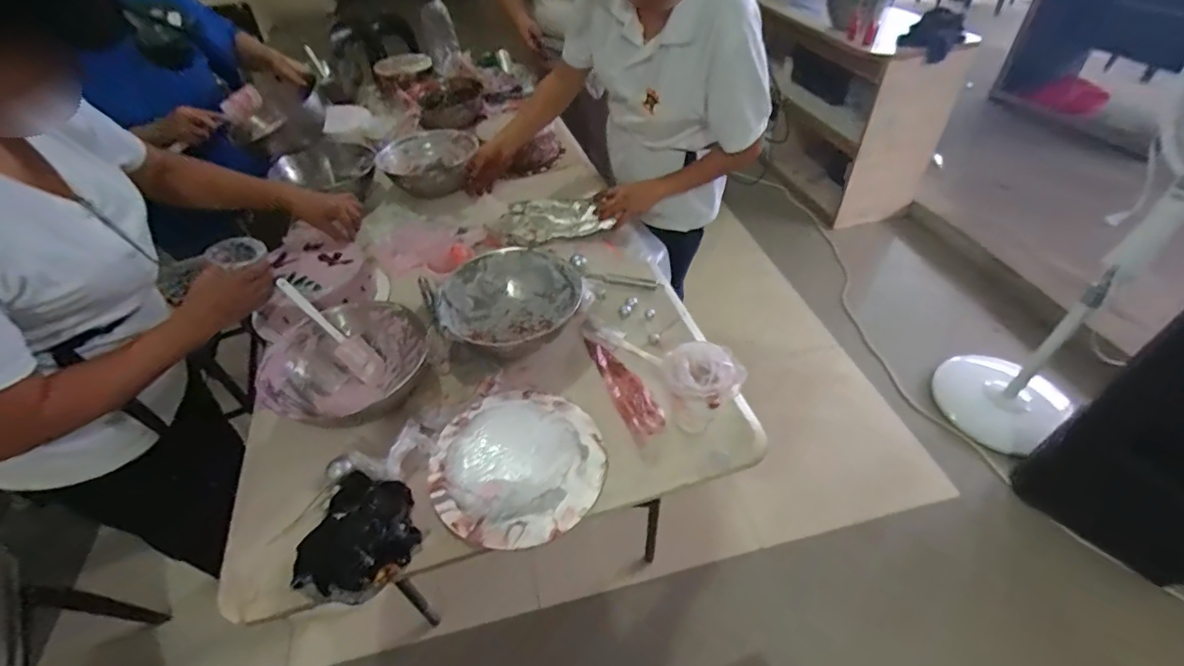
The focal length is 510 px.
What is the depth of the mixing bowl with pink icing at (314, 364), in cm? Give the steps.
Edges: (259, 363), (426, 363)
Actual span ~ 26.7 cm
Span in pixels = 426 - 259 = 167 px
Depth = focal length * actual span / span in pixels = 510 * 26.7 / 167 = 81.5 cm
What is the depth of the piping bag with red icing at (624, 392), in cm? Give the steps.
Edges: (584, 335), (646, 444)
Actual span ~ 19.8 cm
Span in pixels = sqrt((646 - 584)**2 + (444 - 335)**2) = 125 px
Depth = focal length * actual span / span in pixels = 510 * 19.8 / 125 = 80.8 cm
